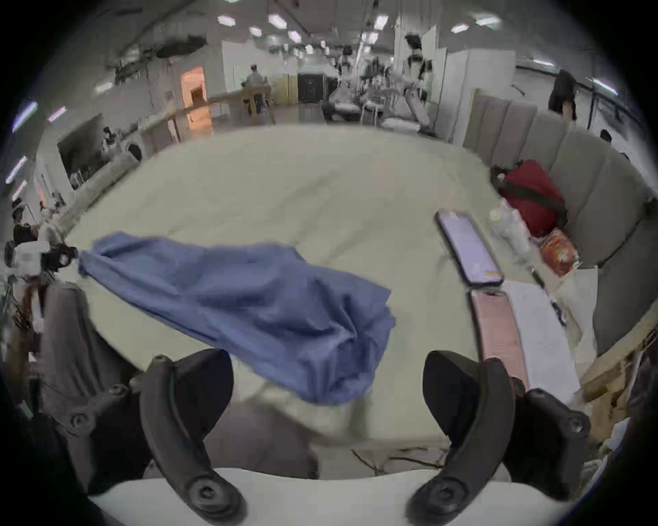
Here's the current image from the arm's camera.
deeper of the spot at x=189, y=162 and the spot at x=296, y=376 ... the spot at x=189, y=162
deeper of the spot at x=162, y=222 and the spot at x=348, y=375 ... the spot at x=162, y=222
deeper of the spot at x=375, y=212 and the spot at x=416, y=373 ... the spot at x=375, y=212
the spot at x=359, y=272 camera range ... 23.8 centimeters
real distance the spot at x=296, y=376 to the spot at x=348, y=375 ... 4.6 centimeters
